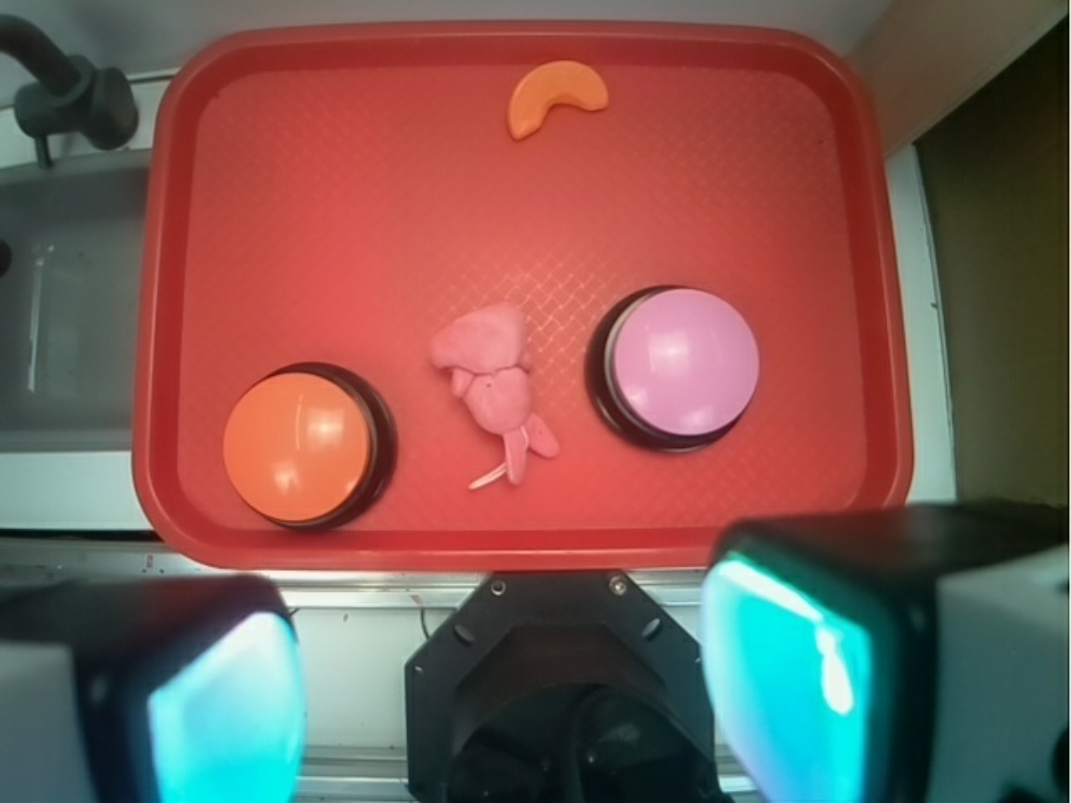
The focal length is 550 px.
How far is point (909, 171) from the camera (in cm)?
31.7
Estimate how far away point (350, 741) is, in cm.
28.4
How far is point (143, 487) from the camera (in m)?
0.279
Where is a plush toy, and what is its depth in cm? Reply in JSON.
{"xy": [496, 398], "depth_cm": 26.6}
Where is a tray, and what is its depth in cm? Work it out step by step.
Location: (333, 168)
Edges: (141, 300), (897, 292)
Span in pixels = sqrt((897 - 141)^2 + (300 - 292)^2) = 756 px
Real span ≈ 41.0 cm
Distance = focal length * real span / span in pixels = 550 * 41.0 / 756 = 29.8 cm
